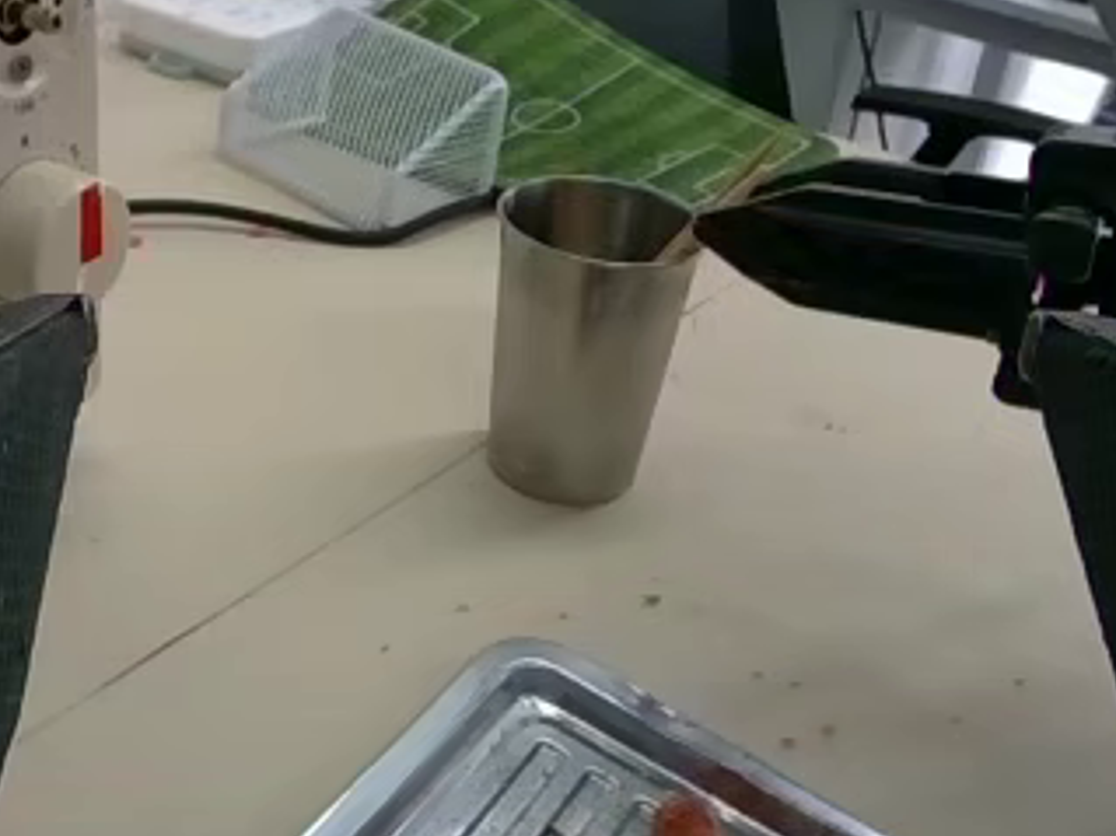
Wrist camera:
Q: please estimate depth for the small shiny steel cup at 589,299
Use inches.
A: 15.2 inches
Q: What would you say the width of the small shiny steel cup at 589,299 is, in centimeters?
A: 5.0 centimeters
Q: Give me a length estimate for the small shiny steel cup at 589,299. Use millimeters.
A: 101 millimeters
